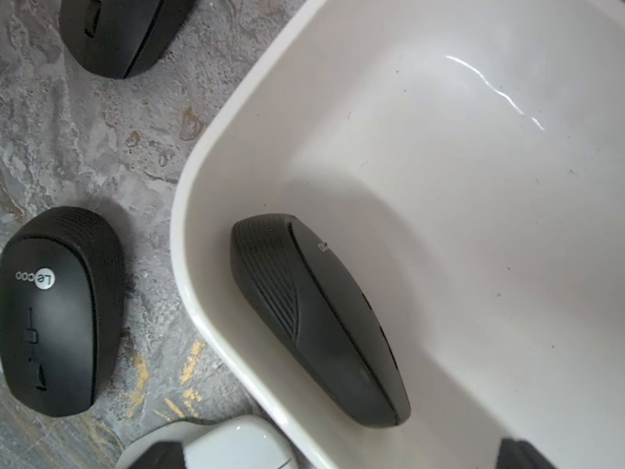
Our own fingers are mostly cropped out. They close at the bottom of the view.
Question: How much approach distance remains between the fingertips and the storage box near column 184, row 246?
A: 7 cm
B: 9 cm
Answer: A: 7 cm

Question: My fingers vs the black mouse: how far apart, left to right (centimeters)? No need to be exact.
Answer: Left by 1 cm.

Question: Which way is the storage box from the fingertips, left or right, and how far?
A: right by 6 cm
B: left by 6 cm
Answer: B: left by 6 cm

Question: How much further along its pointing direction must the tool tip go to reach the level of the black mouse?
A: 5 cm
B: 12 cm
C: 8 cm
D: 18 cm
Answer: A: 5 cm

